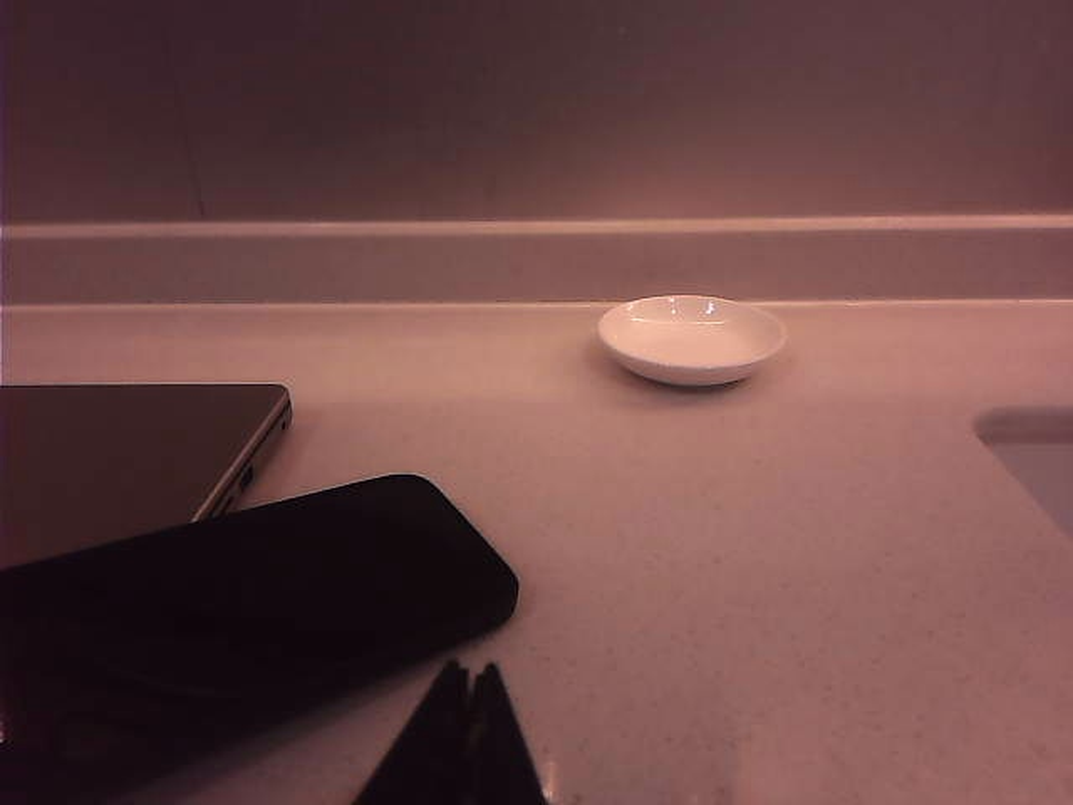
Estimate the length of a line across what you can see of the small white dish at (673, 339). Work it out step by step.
True size ≈ 10.0 cm
Edge pixels: (601, 340), (785, 340)
Apparent size = 785 - 601 = 184 px
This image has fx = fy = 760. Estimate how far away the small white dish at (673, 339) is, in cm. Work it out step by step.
Depth = focal length * true size / apparent size = 760 * 10.0 / 184 = 41.3 cm
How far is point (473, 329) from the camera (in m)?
0.48
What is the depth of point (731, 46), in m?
0.45
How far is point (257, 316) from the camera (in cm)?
50.6
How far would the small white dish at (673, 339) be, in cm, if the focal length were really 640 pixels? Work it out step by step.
Depth = focal length * true size / apparent size = 640 * 10.0 / 184 = 34.8 cm
